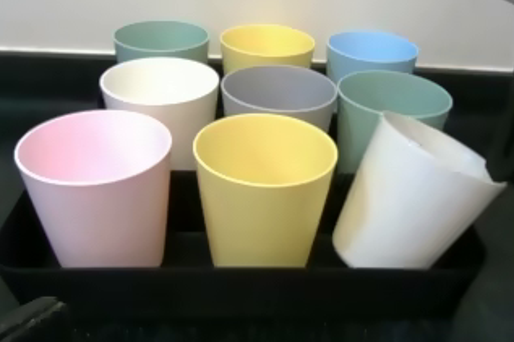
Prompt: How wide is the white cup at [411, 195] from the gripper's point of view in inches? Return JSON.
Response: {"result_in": 2.5}

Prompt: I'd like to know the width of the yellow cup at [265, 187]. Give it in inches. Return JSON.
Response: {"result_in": 2.5}

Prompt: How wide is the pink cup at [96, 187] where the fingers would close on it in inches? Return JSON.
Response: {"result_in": 2.5}

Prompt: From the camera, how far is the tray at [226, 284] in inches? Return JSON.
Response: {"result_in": 10.5}

